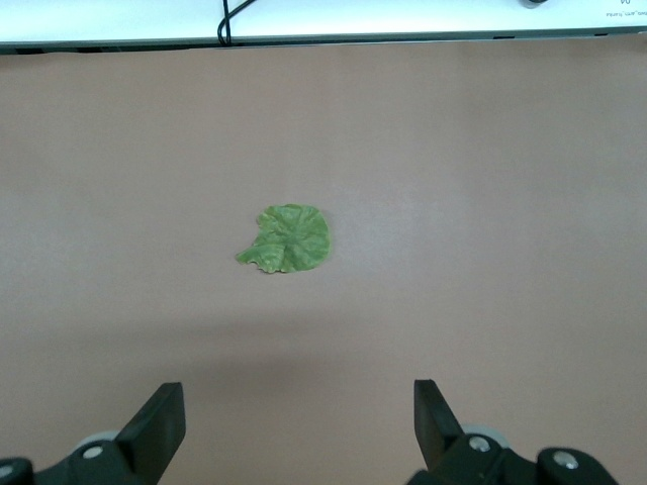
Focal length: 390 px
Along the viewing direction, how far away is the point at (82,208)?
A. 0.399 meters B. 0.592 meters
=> B. 0.592 meters
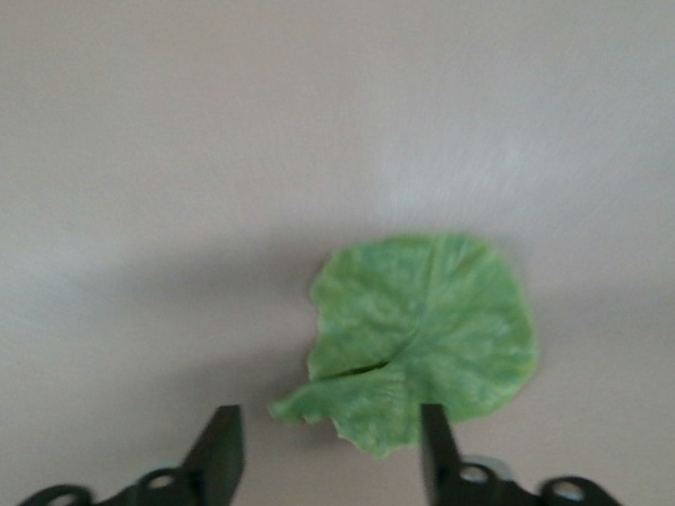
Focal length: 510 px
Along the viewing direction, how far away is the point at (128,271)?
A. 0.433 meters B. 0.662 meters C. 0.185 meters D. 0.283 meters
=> D. 0.283 meters
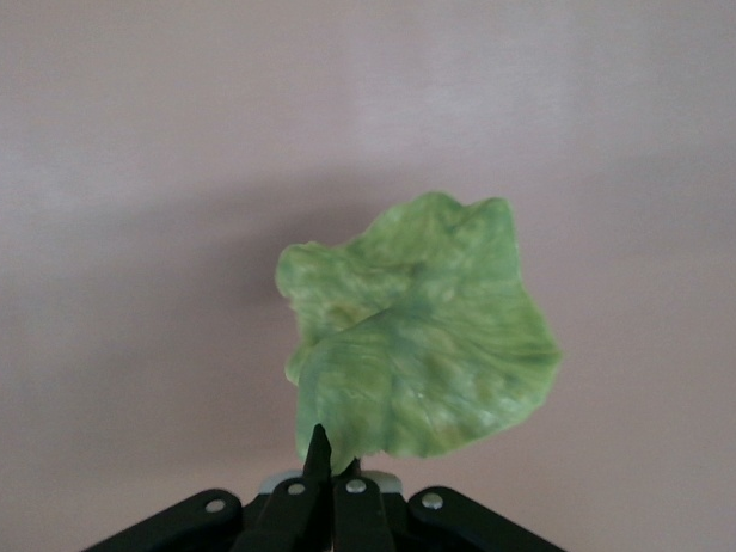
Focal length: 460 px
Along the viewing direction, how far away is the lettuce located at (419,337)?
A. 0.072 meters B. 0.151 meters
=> B. 0.151 meters
